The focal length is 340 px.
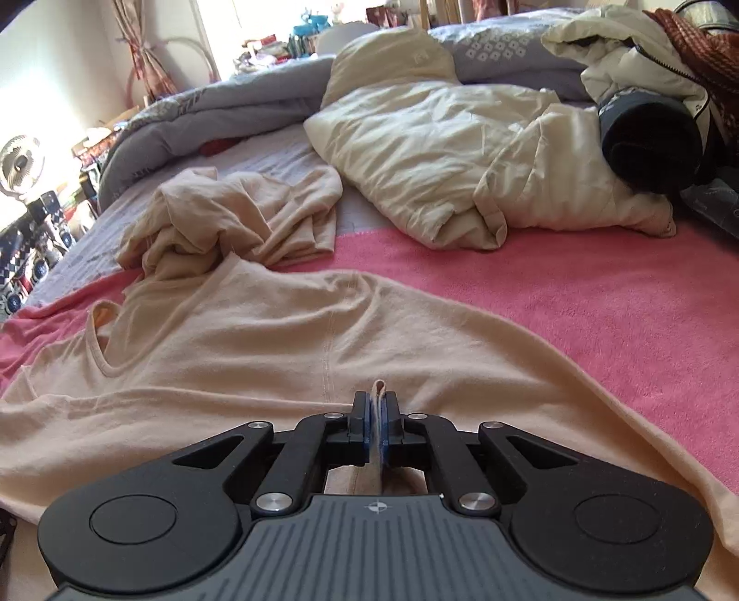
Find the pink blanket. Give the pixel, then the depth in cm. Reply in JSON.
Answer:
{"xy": [578, 301], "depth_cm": 21.1}

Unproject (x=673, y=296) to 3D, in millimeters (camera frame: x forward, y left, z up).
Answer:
(193, -228, 17)

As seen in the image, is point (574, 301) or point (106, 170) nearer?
point (574, 301)

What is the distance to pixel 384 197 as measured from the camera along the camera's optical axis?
12.02 inches

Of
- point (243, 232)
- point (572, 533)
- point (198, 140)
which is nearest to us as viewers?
point (572, 533)

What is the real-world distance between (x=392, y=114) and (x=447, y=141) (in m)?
0.147

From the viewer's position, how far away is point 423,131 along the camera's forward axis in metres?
0.327

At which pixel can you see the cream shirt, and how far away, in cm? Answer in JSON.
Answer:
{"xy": [259, 333], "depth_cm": 19.8}

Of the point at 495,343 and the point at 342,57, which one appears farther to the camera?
the point at 342,57

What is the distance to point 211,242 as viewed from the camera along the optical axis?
0.248 m

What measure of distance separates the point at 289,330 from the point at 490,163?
223 millimetres

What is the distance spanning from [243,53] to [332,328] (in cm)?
285.8

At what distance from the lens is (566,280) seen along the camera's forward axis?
227 millimetres

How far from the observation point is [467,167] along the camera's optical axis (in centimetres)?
27.8

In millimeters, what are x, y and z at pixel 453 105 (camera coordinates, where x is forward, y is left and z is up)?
(376, -98, 273)

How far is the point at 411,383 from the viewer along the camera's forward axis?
0.574 feet

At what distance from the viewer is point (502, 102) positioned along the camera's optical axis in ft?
1.246

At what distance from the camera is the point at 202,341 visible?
0.634 ft

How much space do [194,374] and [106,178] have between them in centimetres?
94.1
